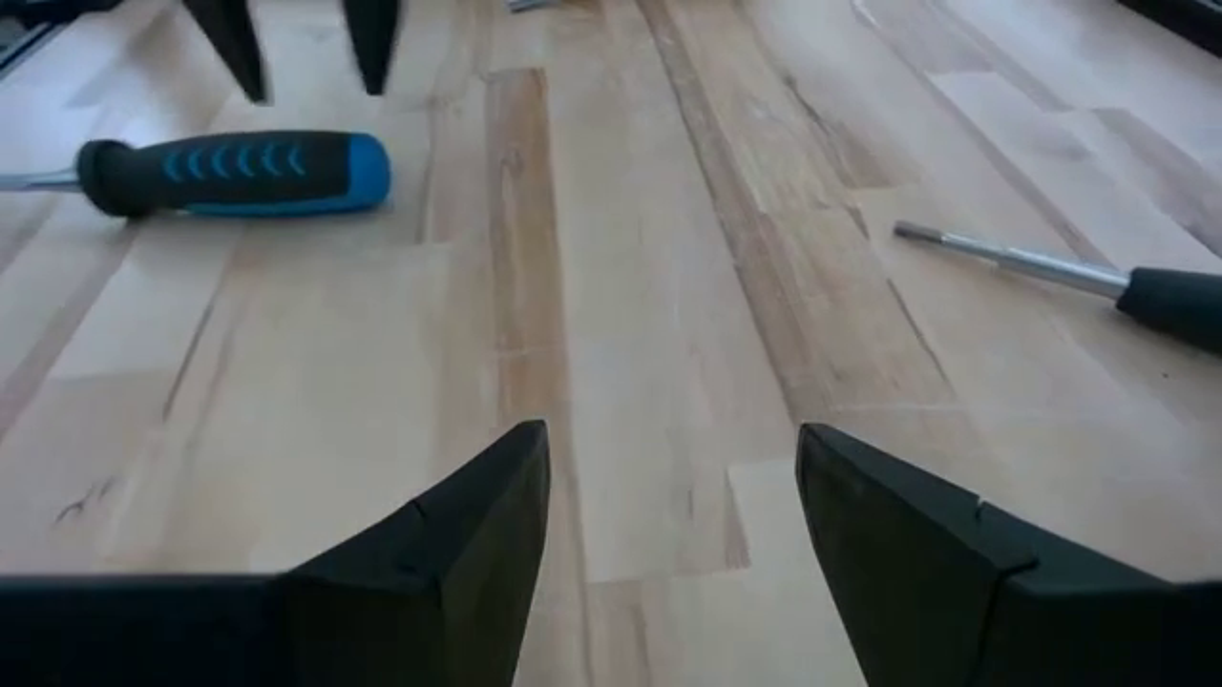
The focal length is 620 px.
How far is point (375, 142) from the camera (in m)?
0.258
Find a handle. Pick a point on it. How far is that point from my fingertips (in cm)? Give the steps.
Where the fingertips would meet: at (679, 452), depth ≈ 10.9 cm
Handle: at (231, 172), depth ≈ 24.6 cm
Ahead = object depth − fingertip depth = 24.6 − 10.9 = 13.7 cm
Right of the fingertips ≈ -16.6 cm
Down from the fingertips ≈ -8.8 cm
Distance = √(ahead² + right² + down²) = √(13.7² + (-16.6)² + (-8.8)²) = 23.3 cm
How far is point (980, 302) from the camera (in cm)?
23.1
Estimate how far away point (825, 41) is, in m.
0.397
